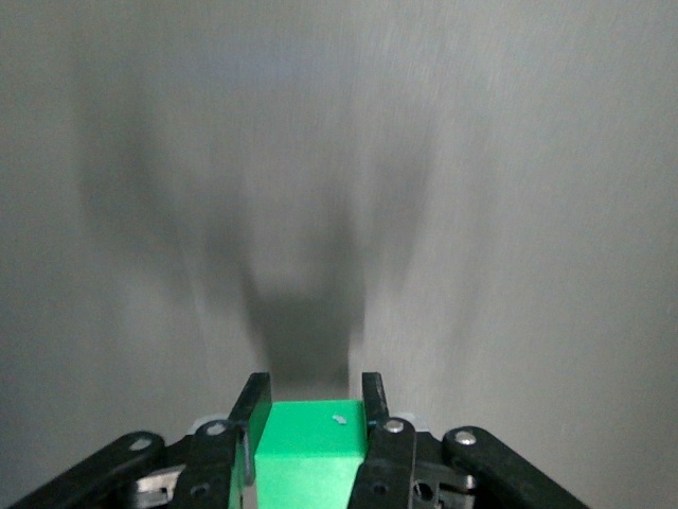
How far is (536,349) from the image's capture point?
188mm

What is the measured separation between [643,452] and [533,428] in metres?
0.057

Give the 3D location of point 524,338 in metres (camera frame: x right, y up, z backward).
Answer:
(0.083, -0.036, -0.186)

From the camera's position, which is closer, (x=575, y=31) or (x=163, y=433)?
(x=575, y=31)

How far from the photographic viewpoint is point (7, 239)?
0.552 ft

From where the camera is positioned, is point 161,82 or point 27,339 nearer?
point 161,82

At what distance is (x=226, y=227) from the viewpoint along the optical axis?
17.0cm

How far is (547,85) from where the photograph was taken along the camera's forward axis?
0.523 ft

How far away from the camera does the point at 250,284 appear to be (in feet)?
0.582

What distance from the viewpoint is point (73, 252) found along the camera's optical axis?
0.559 ft

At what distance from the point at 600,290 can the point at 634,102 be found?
79mm

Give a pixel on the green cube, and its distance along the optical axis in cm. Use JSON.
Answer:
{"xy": [307, 451], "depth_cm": 12.5}

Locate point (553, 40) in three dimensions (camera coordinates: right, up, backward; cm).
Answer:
(8.1, 8.4, -15.6)

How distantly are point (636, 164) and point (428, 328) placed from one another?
10.9 cm

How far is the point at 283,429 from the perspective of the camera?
135mm

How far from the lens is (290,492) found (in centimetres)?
12.5

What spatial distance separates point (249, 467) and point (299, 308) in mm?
70
